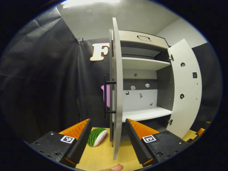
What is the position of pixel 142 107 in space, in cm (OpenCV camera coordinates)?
(30.5, 25.2, 72.7)

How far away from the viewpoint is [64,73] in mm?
570

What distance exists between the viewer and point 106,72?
2.734 ft

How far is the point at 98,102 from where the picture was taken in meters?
0.817

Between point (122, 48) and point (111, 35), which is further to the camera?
point (122, 48)

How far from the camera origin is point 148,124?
2.228 feet

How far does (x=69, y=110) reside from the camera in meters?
0.609

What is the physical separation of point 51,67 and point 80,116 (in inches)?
28.17

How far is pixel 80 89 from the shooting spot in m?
0.804

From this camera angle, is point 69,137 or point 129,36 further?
point 129,36

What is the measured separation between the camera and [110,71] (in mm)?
412

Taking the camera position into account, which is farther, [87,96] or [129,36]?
[87,96]

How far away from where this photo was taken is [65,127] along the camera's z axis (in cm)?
48.0

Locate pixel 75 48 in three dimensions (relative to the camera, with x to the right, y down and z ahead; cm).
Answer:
(-46.0, -51.5, 72.6)

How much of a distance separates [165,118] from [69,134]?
748 mm

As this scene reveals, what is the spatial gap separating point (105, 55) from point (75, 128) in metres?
0.885

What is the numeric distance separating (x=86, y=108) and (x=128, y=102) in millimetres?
481

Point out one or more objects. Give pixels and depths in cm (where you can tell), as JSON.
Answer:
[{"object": "green-striped melon-slice toy", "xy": [98, 137], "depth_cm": 48.9}, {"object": "yellow table", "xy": [101, 156]}, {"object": "dark handle", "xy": [143, 36], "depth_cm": 45.4}]
